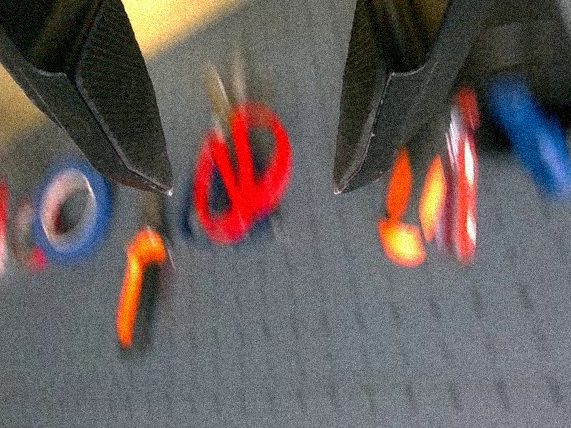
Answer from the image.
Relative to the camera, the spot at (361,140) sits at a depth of 7 centimetres.
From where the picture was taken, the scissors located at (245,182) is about 32 centimetres away.
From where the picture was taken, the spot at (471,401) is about 22 centimetres away.
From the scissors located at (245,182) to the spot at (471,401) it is 23 centimetres.
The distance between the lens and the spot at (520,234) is 23 centimetres.
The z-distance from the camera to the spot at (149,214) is 38 centimetres.
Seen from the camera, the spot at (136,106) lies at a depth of 8 centimetres.
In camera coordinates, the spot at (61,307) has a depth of 42 centimetres.
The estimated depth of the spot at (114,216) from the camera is 41 centimetres.
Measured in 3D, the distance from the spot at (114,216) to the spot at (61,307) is 13 centimetres.
